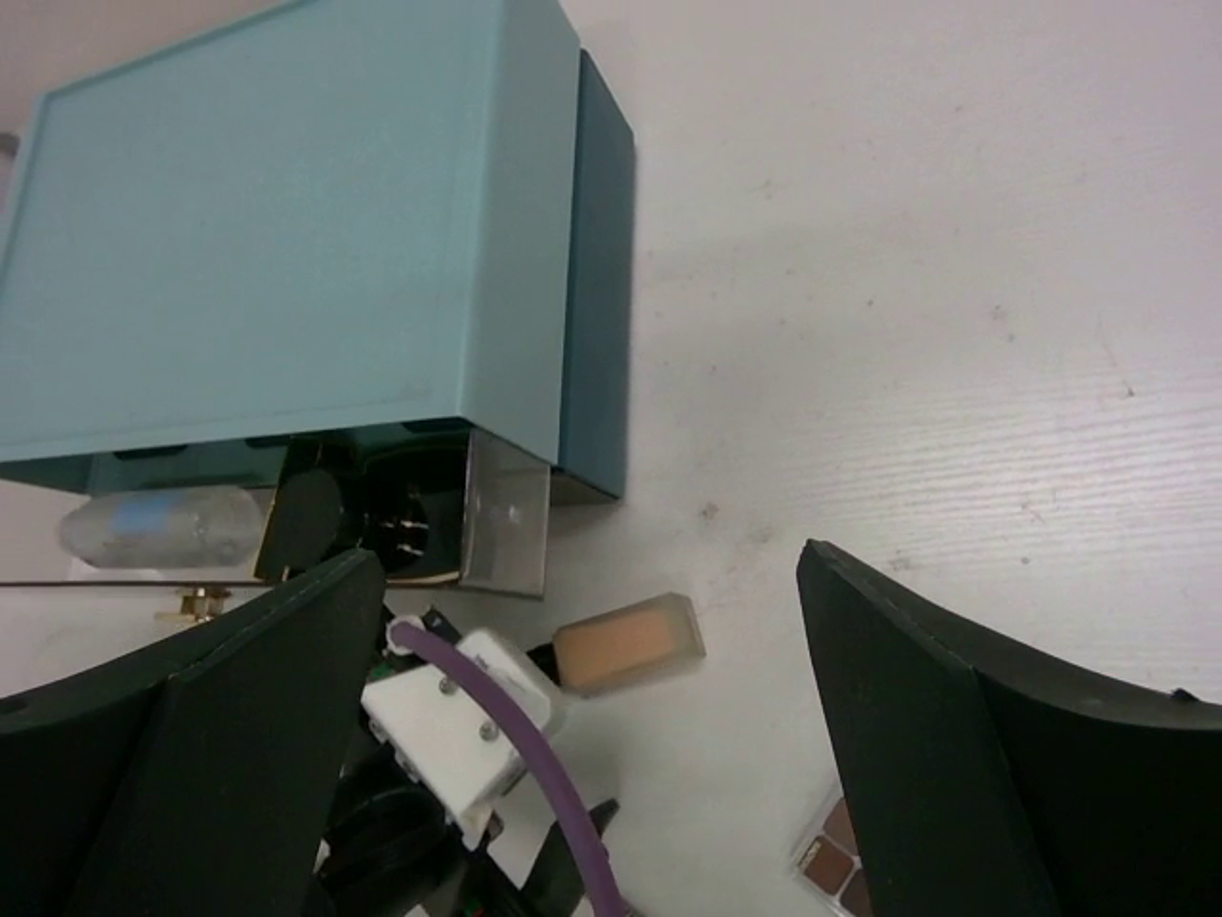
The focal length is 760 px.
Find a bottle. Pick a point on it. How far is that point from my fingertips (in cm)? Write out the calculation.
Where the fingertips would meet: at (588, 561), depth: about 14.9 cm
Bottle: at (193, 526), depth: about 36.1 cm
Ahead = object depth - fingertip depth = 36.1 - 14.9 = 21.2 cm
Right of the fingertips: about -19.8 cm
Down from the fingertips: about 1.1 cm
Total distance = sqrt(ahead^2 + right^2 + down^2) = sqrt(21.2^2 + (-19.8)^2 + 1.1^2) = 29.0 cm
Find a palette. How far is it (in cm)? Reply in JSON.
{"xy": [825, 860], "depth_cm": 33.1}
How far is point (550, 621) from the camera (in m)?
0.414
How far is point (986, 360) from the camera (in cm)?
36.2
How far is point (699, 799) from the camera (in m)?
0.363
